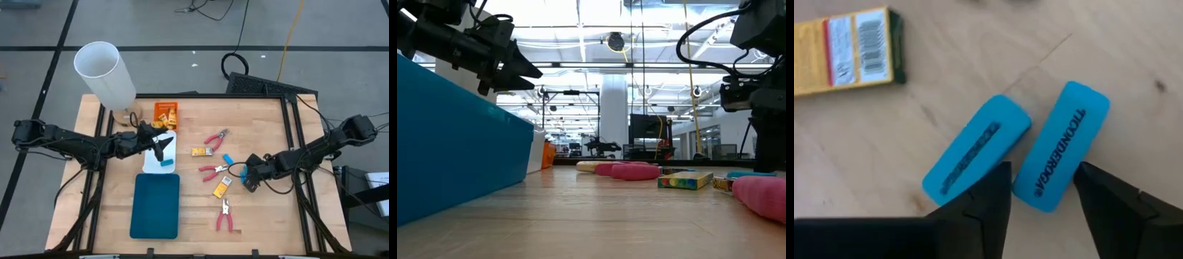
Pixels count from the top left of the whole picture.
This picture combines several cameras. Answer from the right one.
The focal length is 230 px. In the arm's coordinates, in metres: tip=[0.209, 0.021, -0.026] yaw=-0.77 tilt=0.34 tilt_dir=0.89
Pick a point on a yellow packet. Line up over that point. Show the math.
Yellow packet: pixel (847, 50)
Where the gripper would land: (1045, 169)
Error right in the image ≈ -0.081 m
Error up in the image ≈ 0.050 m
Image right, in the arm's axes = (cos(yaw), sin(yaw)) = (cos(-0.77), sin(-0.77)) = (0.718, -0.696)
Image up, in the arm's axes = (-sin(yaw), cos(yaw)) = (0.696, 0.718)
Move = error right · image right + error up · image up = -0.081 · (0.718, -0.696) + 0.050 · (0.696, 0.718) = (-0.023, 0.092) m
Target = tip + move = (0.209, 0.021) + (-0.023, 0.092) = (0.186, 0.113) m
Distance to move = √((-0.023)² + 0.092²) = 0.095 m
Lined up before the move (within 0.02 m)? 0.095 ≥ 0.02, so no
